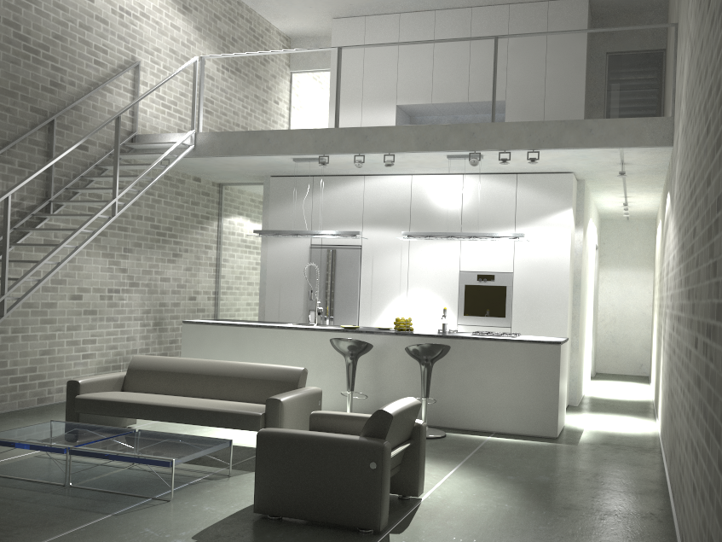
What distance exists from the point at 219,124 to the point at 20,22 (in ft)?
13.1

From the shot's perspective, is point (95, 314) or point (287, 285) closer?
point (95, 314)

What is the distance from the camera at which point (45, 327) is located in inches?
334

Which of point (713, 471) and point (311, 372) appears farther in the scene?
point (311, 372)

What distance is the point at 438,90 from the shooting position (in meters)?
12.2

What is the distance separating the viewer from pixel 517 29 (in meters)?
11.8

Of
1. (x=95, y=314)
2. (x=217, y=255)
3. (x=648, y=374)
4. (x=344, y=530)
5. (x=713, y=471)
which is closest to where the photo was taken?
(x=713, y=471)

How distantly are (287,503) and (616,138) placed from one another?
5.28 meters

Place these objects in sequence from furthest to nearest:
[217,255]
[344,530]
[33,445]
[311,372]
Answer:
[217,255]
[311,372]
[33,445]
[344,530]

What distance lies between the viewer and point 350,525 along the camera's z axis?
14.3ft

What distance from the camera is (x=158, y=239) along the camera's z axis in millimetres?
10399

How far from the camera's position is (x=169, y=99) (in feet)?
34.7

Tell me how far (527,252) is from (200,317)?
4.99 metres

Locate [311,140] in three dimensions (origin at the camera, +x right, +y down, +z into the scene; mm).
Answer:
(-580, -1536, 8984)

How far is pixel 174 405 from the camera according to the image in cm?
625

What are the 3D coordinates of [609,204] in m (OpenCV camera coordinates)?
(4.09, -1.10, 12.36)

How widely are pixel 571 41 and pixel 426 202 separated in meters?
3.82

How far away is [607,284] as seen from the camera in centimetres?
1460

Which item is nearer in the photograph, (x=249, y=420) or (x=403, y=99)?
(x=249, y=420)

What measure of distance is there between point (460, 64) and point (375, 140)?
4.12m

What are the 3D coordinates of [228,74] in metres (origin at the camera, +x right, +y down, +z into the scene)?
(-2.08, -3.07, 12.01)

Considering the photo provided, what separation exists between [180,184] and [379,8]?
14.6 ft

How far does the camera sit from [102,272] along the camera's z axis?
9358mm
